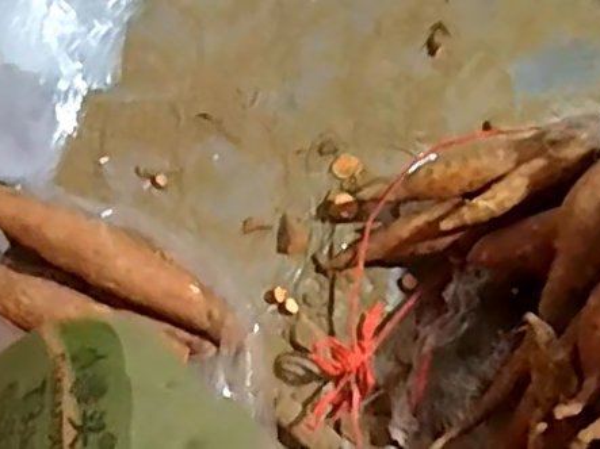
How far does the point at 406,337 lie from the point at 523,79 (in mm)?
217

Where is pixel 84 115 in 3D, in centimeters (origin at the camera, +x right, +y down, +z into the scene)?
(-14.9, -7.6, 58.0)

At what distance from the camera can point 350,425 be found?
1.709 feet

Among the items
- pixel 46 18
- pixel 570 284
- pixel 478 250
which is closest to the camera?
pixel 570 284

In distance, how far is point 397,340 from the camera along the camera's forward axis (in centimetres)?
55.9

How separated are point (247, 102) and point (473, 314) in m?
0.218

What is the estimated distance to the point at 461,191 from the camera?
0.533m

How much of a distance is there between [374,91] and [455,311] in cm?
17.5

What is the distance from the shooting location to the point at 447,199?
535 millimetres

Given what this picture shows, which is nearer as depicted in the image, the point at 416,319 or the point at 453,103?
the point at 416,319

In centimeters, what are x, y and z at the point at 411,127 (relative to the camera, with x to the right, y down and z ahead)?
(8.0, -6.9, 60.5)

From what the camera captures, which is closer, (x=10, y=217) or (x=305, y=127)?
(x=10, y=217)

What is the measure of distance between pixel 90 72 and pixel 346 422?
0.296m

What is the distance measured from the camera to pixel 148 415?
0.836 feet

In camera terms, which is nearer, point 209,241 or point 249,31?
point 209,241

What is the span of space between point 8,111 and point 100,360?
0.354m

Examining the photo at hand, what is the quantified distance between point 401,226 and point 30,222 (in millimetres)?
229

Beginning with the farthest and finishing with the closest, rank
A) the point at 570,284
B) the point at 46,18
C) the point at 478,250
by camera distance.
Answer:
the point at 46,18, the point at 478,250, the point at 570,284

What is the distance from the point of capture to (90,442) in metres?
0.247

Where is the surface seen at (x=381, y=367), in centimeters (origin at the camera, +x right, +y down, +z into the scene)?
(5.3, 9.3, 54.9)

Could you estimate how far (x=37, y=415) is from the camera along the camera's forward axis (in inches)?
10.04

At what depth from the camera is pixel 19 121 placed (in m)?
0.571

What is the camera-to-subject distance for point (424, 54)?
0.629m
